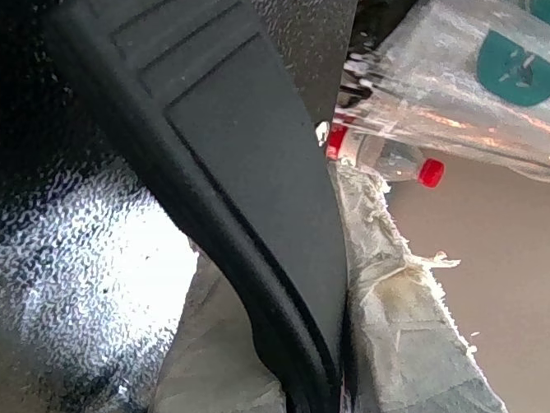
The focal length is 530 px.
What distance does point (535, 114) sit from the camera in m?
0.499

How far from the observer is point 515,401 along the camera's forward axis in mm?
672

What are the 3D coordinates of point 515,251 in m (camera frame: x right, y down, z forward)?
(0.295, 0.056, 0.664)

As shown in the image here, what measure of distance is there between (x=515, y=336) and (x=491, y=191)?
0.182 metres

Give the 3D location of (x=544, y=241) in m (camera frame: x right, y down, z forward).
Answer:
(0.321, 0.042, 0.645)

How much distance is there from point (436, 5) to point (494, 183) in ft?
0.914

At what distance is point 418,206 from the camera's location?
2.403 ft

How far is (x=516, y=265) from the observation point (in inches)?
26.12

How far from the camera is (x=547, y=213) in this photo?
644 mm

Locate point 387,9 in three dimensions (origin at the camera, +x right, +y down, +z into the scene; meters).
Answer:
(0.143, -0.252, 0.687)

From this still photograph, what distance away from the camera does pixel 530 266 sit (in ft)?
2.151

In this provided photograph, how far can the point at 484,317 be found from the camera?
2.248ft

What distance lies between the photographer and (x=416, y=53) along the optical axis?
497mm

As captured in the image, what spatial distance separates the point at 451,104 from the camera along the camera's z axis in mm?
503
